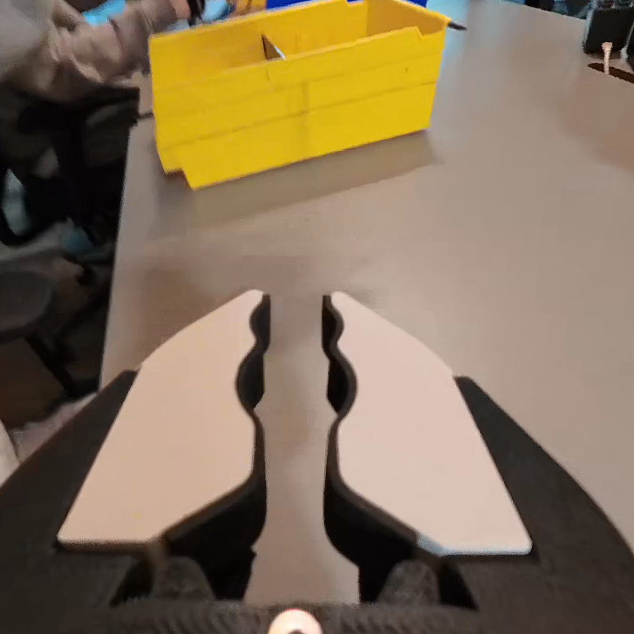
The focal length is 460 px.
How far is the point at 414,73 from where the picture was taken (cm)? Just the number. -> 45.5
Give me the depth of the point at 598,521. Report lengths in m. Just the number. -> 0.070
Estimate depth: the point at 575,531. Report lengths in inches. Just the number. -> 2.7
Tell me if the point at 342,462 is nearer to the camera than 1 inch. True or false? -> false
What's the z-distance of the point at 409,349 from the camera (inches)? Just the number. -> 4.1
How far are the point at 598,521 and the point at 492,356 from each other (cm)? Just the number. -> 21.0
